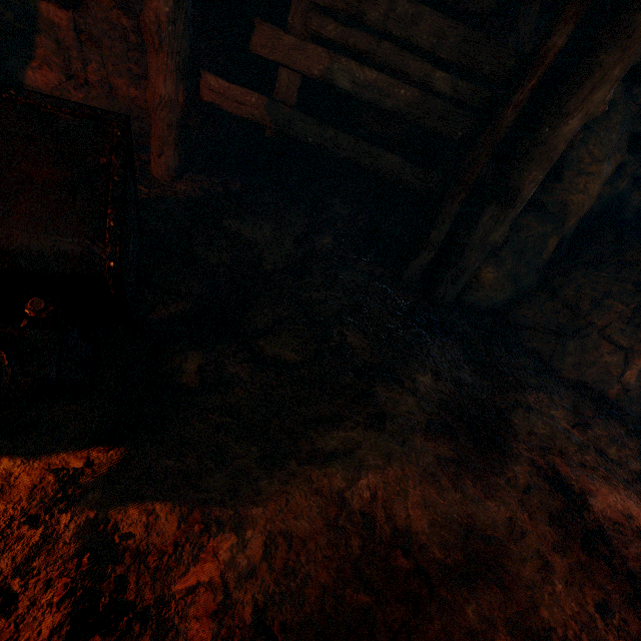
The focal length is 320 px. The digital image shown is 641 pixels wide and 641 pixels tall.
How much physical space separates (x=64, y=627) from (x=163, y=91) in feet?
12.6

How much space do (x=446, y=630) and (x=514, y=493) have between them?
1063mm

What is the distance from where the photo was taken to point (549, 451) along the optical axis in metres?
2.65

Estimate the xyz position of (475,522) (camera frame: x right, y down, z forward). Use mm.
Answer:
(950, 1238, 1967)

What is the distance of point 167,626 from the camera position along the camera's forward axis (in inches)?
48.1

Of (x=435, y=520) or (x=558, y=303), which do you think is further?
(x=558, y=303)

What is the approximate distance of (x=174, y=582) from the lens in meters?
1.31

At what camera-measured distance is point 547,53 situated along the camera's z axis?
2385 millimetres

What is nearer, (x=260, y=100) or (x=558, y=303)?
(x=260, y=100)

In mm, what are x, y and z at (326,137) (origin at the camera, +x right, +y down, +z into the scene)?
(55, -1826, 3201)

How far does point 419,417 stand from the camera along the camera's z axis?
2287 millimetres

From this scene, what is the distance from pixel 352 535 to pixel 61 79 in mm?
5105

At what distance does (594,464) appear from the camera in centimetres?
267

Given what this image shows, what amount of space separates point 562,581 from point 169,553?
7.08 ft

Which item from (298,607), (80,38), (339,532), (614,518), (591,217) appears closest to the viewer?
(298,607)

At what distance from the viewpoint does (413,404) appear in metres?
2.36

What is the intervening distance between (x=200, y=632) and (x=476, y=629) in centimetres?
130

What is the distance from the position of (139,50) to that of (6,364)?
13.6ft

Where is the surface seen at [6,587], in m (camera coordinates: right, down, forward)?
(-1.16, 0.98, 1.18)

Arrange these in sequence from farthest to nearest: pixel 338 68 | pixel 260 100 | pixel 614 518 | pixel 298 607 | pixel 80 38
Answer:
pixel 80 38
pixel 260 100
pixel 338 68
pixel 614 518
pixel 298 607

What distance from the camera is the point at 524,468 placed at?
7.95 ft

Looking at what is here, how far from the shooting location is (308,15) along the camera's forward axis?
271 centimetres

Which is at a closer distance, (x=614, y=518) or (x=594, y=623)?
(x=594, y=623)
